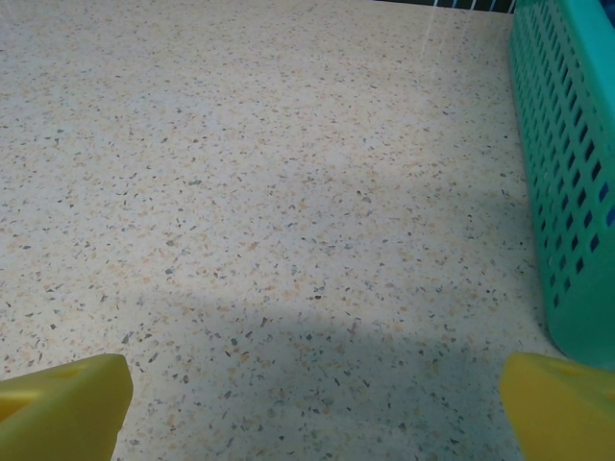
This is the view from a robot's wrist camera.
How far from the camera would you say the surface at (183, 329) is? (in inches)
6.6 inches.
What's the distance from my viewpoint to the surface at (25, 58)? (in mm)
301 millimeters.
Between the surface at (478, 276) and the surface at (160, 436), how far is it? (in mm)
159 millimeters.
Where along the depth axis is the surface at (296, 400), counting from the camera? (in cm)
15.2 centimeters.
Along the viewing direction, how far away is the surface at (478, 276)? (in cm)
18.8 centimeters.
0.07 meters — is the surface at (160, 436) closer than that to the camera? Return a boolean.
False
